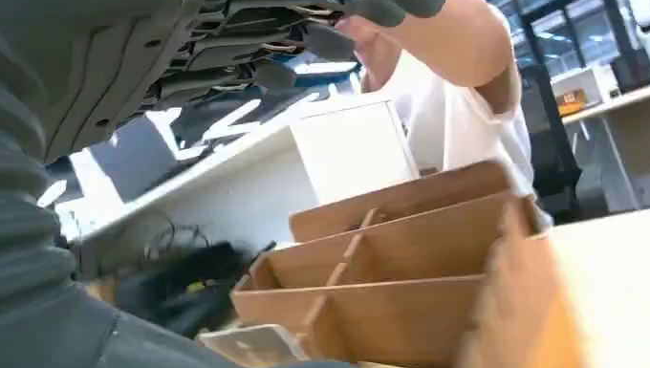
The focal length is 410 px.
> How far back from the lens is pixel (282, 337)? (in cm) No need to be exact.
12 centimeters
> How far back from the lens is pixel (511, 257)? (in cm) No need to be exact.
18 centimeters
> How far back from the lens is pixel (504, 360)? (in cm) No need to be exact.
15 centimeters
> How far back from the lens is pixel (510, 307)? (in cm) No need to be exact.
17 centimeters
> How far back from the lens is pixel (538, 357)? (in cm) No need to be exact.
18 centimeters
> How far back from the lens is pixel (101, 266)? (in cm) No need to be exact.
107 centimeters
